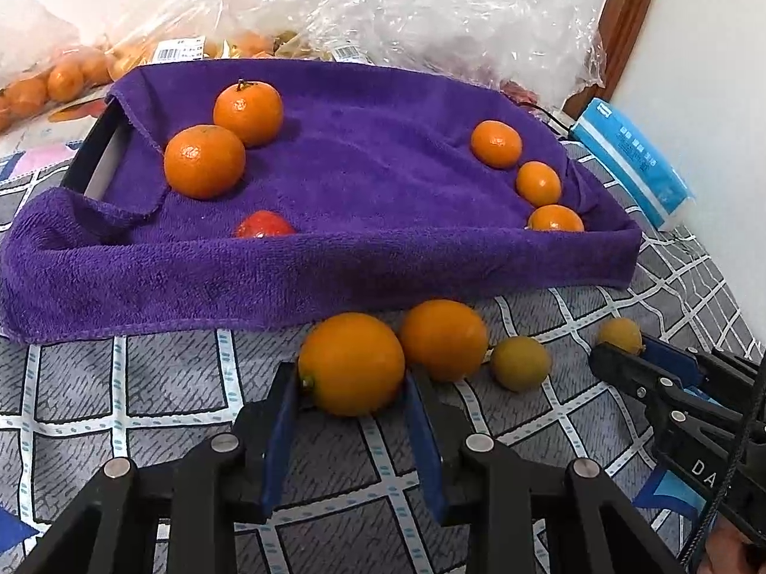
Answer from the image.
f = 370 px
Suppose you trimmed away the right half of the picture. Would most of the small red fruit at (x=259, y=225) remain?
Yes
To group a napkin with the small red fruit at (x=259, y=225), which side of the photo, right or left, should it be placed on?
Left
